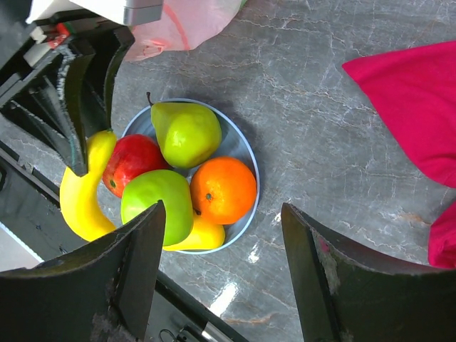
Which direction, left or right, would a camera pan that heads toward the red apple? -> left
Which of the red apple or the yellow fruit located at (206, 235) would a right-to-left scan of the image pass over second? -> the red apple
Suppose a calibration error shifted a marker from the yellow banana to the green pear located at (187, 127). In which direction is the shift, right or left? -> right
A crop window starts centred on the image; to move it farther from the yellow banana, should it slide right or left? -> right
In a coordinate system for this image where y increases upward, would the yellow fruit located at (206, 235) get a lower y value than the red apple? -> yes
